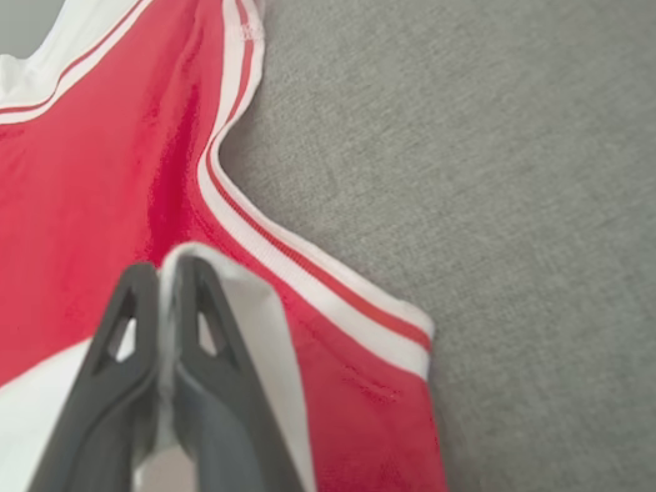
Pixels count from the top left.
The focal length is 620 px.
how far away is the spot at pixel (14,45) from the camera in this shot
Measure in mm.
654 mm
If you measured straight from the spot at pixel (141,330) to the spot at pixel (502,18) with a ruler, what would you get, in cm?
13.1 cm
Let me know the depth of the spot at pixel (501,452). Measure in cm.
14.1 cm
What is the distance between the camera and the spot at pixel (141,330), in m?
0.083 m
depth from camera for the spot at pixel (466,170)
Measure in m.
0.163 m
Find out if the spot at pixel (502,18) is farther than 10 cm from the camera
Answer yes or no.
Yes
